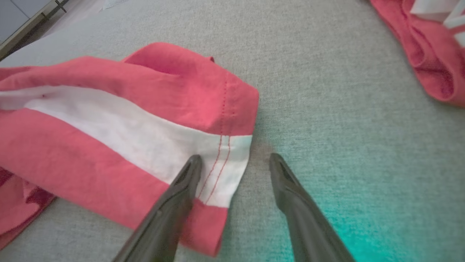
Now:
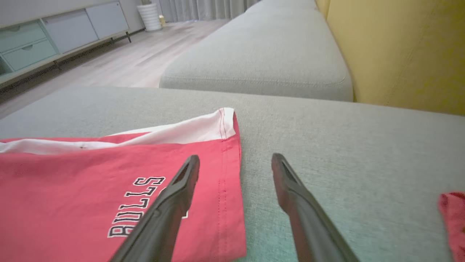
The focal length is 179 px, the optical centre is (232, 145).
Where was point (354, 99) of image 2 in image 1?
out of view
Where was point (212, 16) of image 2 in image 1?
out of view
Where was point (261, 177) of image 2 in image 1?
[196, 9]
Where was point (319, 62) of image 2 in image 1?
out of view
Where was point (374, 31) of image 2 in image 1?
out of view
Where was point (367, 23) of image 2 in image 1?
out of view
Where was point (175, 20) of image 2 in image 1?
out of view
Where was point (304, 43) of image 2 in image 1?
out of view
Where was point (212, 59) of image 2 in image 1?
out of view
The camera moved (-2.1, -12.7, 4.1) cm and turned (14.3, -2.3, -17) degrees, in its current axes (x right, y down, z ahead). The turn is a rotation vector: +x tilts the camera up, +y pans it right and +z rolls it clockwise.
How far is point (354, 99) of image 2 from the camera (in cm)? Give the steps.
Same point in image 1: out of view, so can't triangulate
Depth by eye ≈ 46.1 cm
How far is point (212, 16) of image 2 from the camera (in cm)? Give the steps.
Same point in image 1: out of view, so can't triangulate
Depth by eye ≈ 325.8 cm
